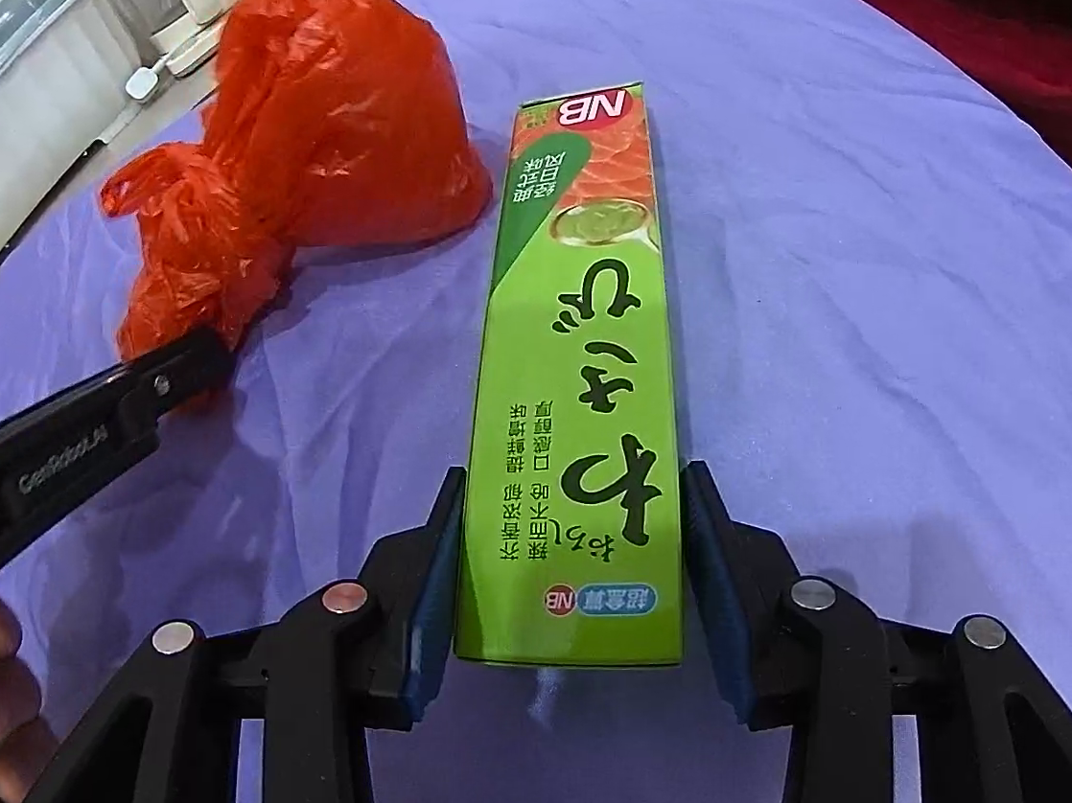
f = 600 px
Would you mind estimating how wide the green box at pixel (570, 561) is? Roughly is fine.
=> 38 mm
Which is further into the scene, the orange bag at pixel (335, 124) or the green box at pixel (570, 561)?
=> the orange bag
